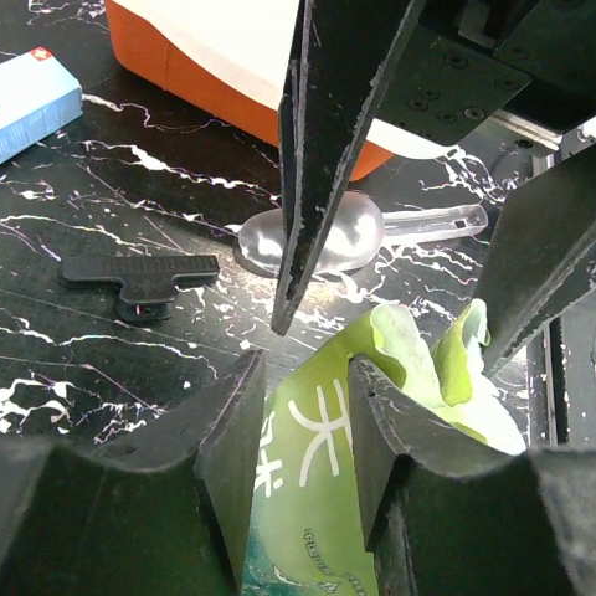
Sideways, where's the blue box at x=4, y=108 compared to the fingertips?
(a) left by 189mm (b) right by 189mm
(a) left by 189mm
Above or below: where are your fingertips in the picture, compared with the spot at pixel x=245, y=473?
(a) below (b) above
(b) above
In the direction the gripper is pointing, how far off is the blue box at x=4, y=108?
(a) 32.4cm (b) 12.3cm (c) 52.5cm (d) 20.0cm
(d) 20.0cm
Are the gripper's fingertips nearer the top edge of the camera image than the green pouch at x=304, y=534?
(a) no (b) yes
(b) yes
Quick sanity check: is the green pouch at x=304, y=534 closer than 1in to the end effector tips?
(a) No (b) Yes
(a) No
